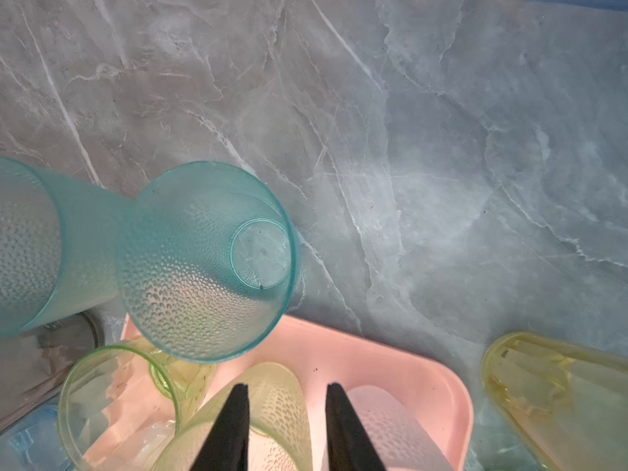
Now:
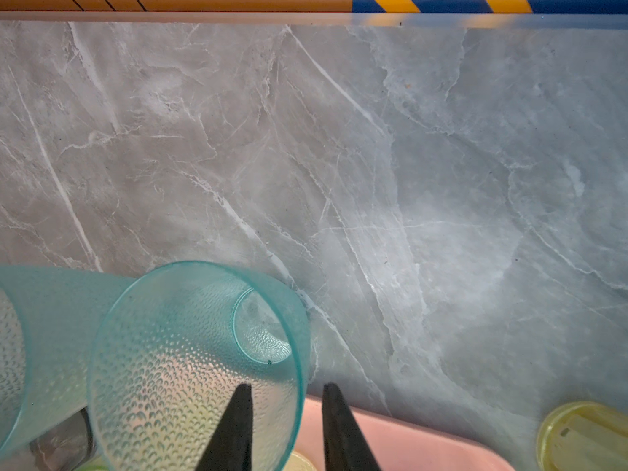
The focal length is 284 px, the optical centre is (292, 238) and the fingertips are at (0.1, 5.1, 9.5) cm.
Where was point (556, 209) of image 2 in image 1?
[524, 170]
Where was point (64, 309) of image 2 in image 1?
[90, 209]
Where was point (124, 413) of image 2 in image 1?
[143, 290]
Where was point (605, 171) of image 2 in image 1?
[569, 139]
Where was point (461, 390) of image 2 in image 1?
[425, 319]
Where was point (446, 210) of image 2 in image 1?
[429, 164]
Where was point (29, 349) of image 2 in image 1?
[64, 233]
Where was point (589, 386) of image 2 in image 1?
[530, 320]
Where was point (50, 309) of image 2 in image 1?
[79, 206]
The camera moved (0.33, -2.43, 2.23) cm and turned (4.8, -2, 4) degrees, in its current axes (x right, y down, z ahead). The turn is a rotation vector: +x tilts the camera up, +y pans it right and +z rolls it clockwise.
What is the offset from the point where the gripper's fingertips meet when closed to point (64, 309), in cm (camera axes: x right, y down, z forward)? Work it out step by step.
In image 1: (90, 209)
Lens distortion: small, but non-square pixels can throw off triangulation
Depth ≈ 12.6 cm
Right of the camera ≈ -10.1 cm
Down from the camera ≈ 3.0 cm
Offset = (right, down, depth) − fingertips = (-10.1, 3.0, 12.6) − (0.1, 5.1, 9.5) = (-10.2, -2.1, 3.1) cm
Is that point where the fingertips would close? no
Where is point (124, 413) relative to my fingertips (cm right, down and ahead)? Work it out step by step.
In image 1: (143, 290)
Lens distortion: small, but non-square pixels can throw off triangulation
Depth ≈ 10.5 cm
Right of the camera ≈ -6.2 cm
Down from the camera ≈ 6.0 cm
Offset = (right, down, depth) − fingertips = (-6.2, 6.0, 10.5) − (0.1, 5.1, 9.5) = (-6.3, 0.9, 1.0) cm
Is that point where the fingertips would close? no
